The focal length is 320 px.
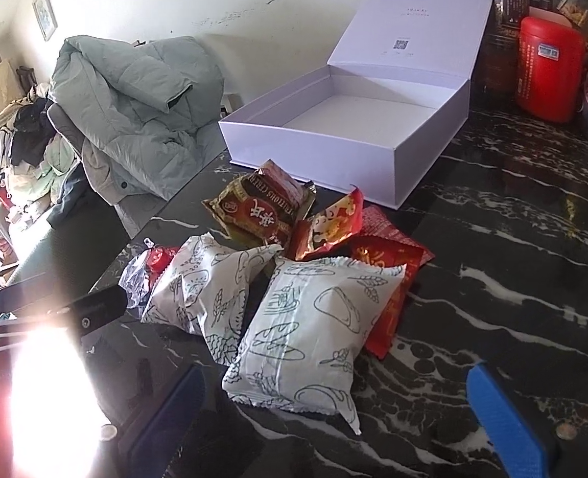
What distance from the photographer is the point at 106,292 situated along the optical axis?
0.492ft

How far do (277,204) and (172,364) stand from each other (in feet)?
0.464

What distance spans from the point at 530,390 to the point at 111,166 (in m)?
0.900

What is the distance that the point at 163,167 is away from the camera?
2.413 ft

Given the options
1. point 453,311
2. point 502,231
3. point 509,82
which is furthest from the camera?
point 509,82

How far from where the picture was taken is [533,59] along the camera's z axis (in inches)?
11.27

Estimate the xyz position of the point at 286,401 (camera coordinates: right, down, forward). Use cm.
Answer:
(-0.6, 8.3, 14.7)

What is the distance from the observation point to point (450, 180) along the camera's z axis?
271 millimetres

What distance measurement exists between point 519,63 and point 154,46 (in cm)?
96.9

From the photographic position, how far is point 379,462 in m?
0.130

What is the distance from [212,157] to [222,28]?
41.2cm

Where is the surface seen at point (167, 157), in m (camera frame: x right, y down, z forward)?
(-0.330, -0.213, 0.749)

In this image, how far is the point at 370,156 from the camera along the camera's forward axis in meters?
0.239

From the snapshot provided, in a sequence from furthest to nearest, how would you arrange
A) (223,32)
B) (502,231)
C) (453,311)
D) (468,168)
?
(223,32) → (468,168) → (502,231) → (453,311)

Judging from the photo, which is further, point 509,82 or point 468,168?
point 509,82

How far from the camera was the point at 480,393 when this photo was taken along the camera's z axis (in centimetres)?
8.1

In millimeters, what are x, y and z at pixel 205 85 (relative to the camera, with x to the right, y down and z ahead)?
(-274, -460, 834)

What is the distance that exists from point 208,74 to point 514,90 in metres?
0.803

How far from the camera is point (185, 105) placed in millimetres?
822

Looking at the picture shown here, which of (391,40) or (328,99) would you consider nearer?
(391,40)

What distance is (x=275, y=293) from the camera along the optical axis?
0.173m

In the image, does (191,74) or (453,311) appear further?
(191,74)

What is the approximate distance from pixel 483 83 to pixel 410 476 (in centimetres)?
53.4
